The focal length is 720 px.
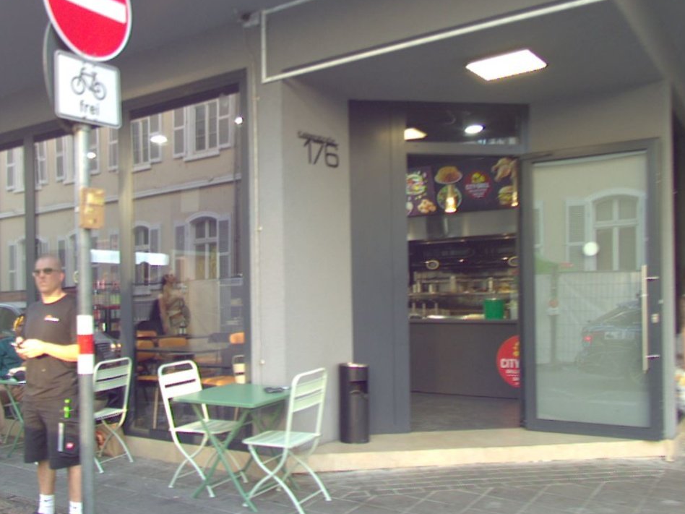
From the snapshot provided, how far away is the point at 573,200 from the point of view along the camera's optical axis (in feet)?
21.1

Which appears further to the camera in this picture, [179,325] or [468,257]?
[468,257]

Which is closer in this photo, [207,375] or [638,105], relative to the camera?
[207,375]

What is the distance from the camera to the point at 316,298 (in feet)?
18.4

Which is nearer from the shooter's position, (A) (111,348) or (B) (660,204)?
(A) (111,348)

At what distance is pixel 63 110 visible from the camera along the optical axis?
3.48 m

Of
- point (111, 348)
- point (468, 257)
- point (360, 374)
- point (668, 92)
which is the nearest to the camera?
point (111, 348)

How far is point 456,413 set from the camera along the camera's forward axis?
7146mm

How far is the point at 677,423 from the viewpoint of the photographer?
6.03 m

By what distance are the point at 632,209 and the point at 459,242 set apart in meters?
5.42

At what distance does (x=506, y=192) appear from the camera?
10184 mm

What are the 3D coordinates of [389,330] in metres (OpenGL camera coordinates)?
(0.38, -0.61, -6.16)

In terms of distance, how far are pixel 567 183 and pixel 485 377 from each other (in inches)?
116

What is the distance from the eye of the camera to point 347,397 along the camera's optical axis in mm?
5570

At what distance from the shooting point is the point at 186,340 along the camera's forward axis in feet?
24.8

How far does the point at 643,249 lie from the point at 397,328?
6.58 ft

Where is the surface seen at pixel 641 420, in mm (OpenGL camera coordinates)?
(2372, -1285, -6127)

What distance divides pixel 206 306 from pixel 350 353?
8.28 meters

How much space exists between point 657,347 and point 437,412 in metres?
2.05

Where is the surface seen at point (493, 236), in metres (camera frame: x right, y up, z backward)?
(2.23, 0.29, -11.34)

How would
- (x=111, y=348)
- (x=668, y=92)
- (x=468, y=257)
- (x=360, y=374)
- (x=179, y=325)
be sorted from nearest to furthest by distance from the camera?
1. (x=111, y=348)
2. (x=360, y=374)
3. (x=668, y=92)
4. (x=179, y=325)
5. (x=468, y=257)

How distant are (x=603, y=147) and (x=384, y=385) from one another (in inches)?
102

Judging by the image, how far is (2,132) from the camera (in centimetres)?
703
